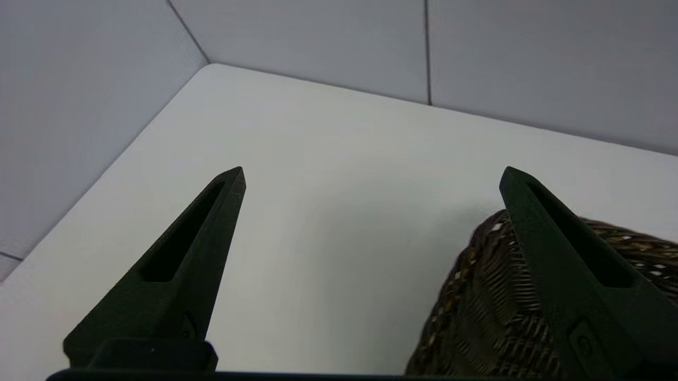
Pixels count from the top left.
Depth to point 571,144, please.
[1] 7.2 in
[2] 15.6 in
2

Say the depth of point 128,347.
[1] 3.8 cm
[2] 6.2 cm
2

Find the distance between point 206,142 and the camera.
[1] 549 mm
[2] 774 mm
1

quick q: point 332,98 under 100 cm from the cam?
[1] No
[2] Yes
2

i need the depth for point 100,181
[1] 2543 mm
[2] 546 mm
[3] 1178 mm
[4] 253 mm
2

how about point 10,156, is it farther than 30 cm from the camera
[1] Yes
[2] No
1

